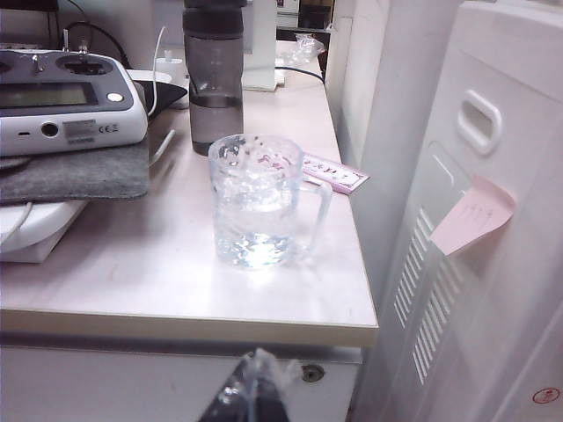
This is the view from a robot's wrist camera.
Prompt: How would you describe where the dark bottle at (212, 21) is, relative to the fingers, on all three gripper axes?
Response: Travel 0.080 metres to the left, 0.048 metres up and 0.430 metres forward.

